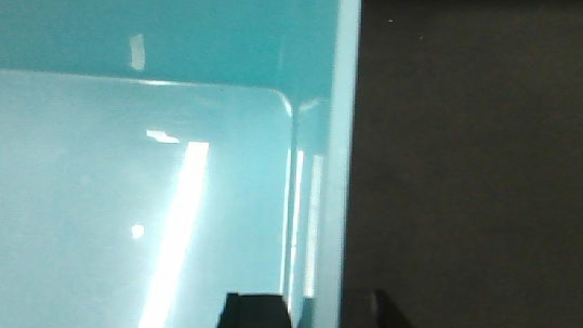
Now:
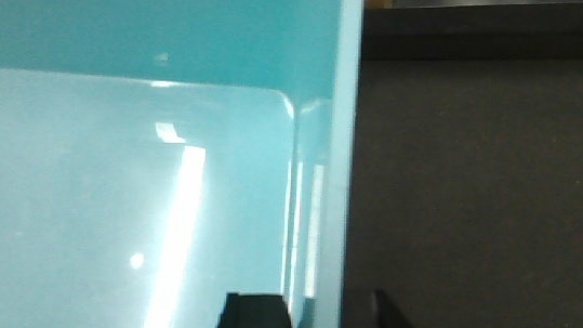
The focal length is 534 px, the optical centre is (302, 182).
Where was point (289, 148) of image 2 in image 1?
[287, 146]
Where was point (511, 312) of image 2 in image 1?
[510, 312]
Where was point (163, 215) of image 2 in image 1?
[160, 213]
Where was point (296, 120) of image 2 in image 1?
[295, 118]
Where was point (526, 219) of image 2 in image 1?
[525, 219]
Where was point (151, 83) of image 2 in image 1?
[149, 83]
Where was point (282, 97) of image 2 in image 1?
[280, 96]
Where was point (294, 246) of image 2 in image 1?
[292, 244]
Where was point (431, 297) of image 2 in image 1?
[430, 296]
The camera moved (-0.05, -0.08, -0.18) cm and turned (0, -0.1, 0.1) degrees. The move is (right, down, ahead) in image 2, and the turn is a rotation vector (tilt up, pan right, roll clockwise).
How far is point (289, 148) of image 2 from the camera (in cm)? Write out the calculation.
Same point in image 1: (287, 146)
Lens distortion: small
With the camera's turn undone = (287, 146) rotated by (0, 0.1, -0.1) degrees = (288, 146)
Disparity in y = 146 − 148 = -2 px, too small to triangulate
Estimated depth ≈ 21.8 cm
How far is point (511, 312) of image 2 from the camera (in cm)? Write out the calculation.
Same point in image 1: (510, 312)
Lens distortion: small
With the camera's turn undone = (510, 312) rotated by (0, 0.1, -0.1) degrees = (511, 312)
Disparity in x = 511 − 511 = 0 px, too small to triangulate
Estimated depth ≈ 48.9 cm
